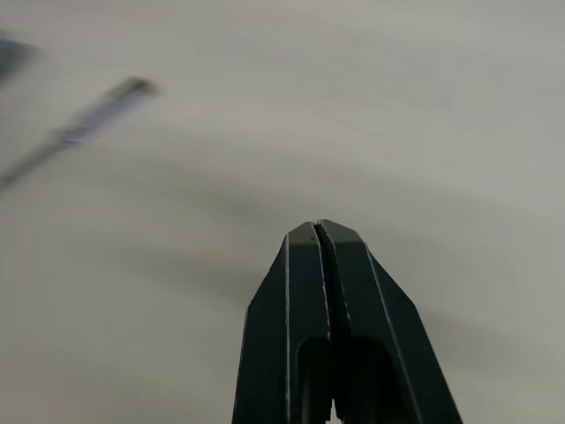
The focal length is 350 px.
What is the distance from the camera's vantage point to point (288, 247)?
0.242 ft

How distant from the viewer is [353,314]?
6.1 centimetres

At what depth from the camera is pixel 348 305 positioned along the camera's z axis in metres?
0.06

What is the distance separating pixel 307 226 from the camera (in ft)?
0.29

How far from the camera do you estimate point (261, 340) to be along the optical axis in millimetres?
59

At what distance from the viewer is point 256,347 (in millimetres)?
58

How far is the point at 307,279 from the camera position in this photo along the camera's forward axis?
6.7 cm

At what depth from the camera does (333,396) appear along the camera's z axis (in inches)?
2.57

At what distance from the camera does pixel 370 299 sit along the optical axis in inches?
2.51
